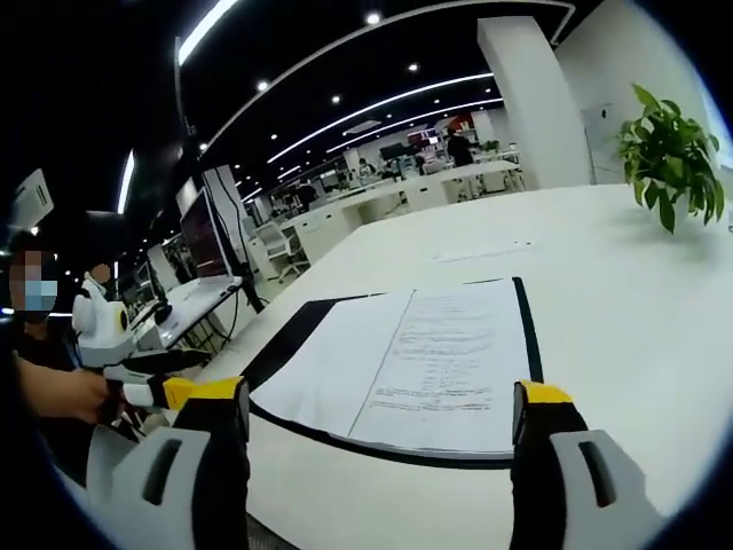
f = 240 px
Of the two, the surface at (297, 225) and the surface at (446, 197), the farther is the surface at (297, 225).
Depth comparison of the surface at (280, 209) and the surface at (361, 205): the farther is the surface at (280, 209).
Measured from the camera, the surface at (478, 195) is four hundred twenty-eight centimetres away.
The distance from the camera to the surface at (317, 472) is nineteen centimetres.
